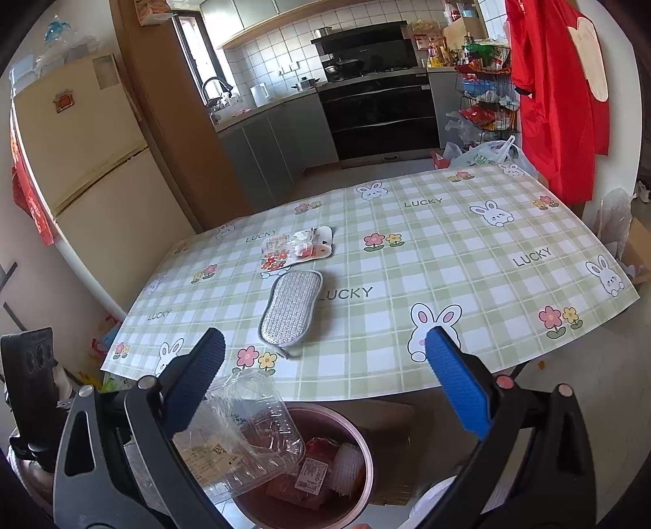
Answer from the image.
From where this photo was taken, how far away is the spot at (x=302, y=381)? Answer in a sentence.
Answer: The camera is 31 cm from the spot at (x=302, y=381).
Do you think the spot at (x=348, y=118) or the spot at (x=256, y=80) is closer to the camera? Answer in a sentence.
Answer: That would be the spot at (x=348, y=118).
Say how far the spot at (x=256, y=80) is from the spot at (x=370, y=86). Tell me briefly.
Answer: Around 139 cm.
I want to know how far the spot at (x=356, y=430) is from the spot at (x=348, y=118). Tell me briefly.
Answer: Just about 212 cm.
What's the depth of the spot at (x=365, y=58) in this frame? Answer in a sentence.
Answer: I'd say 174 cm.
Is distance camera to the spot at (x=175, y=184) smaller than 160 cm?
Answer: yes
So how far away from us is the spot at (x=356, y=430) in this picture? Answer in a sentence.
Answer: Its depth is about 32 cm.
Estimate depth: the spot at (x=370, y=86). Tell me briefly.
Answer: About 161 cm from the camera.
